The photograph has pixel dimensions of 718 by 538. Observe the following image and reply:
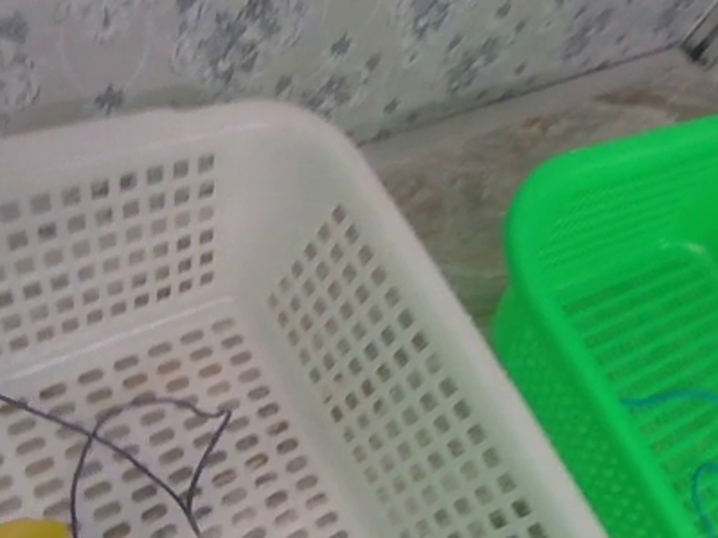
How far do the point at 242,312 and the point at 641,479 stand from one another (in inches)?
7.73

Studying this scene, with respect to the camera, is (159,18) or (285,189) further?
(285,189)

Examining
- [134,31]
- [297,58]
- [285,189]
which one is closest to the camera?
[134,31]

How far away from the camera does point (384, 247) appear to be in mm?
277

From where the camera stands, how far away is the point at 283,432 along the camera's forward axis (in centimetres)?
32.8

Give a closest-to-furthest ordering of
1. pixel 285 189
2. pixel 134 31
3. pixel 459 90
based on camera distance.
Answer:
pixel 134 31
pixel 285 189
pixel 459 90

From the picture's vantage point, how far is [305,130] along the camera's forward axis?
290 millimetres

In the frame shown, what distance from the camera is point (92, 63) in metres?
0.28

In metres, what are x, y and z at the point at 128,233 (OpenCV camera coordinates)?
(-0.092, -0.014, 0.292)

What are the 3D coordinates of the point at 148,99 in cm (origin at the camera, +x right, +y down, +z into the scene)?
(-9.0, -7.3, 31.4)

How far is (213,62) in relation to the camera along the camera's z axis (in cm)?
31.7

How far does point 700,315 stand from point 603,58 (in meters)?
0.23

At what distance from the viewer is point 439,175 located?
445mm

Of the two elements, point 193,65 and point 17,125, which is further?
point 193,65

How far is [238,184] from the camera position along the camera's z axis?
302 mm

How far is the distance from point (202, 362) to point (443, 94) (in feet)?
0.79

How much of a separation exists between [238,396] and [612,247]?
24.2 centimetres

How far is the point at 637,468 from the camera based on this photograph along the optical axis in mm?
264

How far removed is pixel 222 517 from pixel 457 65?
0.972 ft

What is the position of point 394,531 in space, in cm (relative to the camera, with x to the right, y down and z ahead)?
(1.6, 11.6, 30.6)

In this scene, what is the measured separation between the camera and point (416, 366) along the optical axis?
0.28m

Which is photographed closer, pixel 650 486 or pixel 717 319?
pixel 650 486

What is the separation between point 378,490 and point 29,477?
5.62 inches
